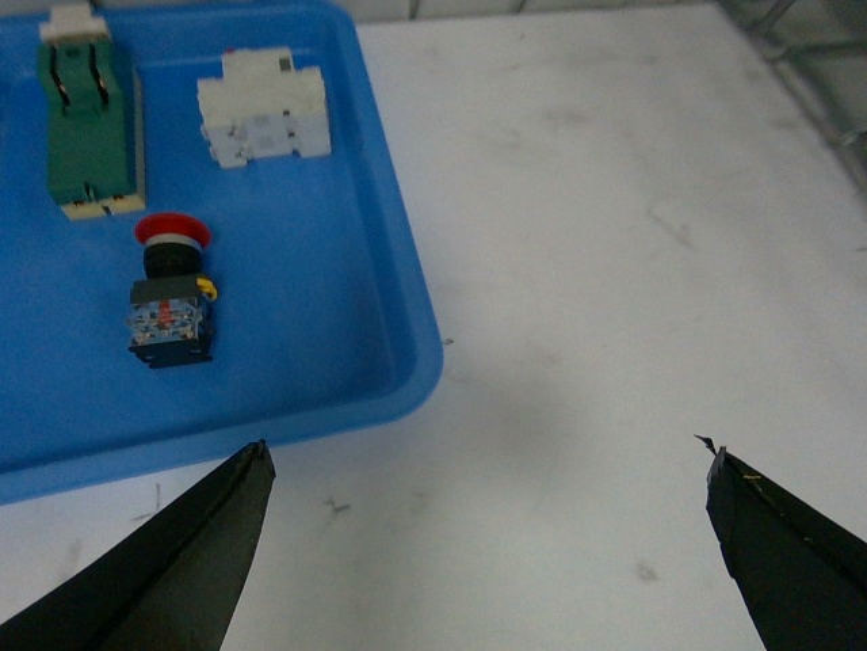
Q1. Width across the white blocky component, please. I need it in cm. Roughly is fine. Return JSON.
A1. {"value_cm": 7}

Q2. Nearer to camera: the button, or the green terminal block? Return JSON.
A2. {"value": "button"}

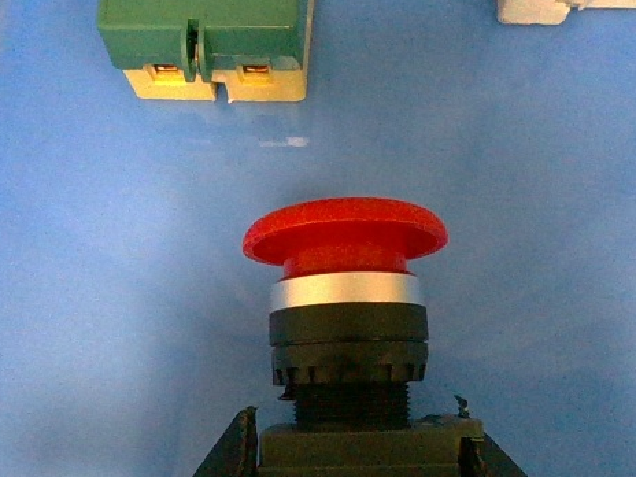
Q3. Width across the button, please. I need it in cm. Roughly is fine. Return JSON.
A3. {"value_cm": 1}

